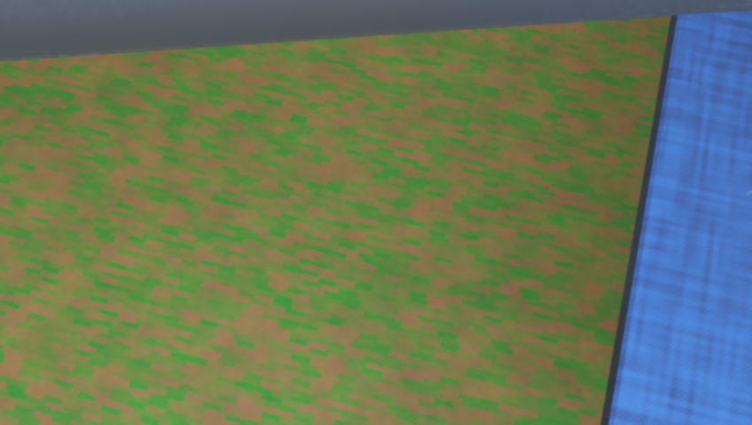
pixel (585,91) observed depth: 1.69 meters
pixel (337,45) observed depth: 1.74 meters
pixel (623,20) observed depth: 1.77 meters
pixel (441,39) observed depth: 1.75 meters
pixel (113,65) observed depth: 1.72 meters
pixel (510,39) observed depth: 1.75 meters
range pixel (585,91) to pixel (510,39): 0.17 meters
pixel (174,164) z distance from camera: 1.62 meters
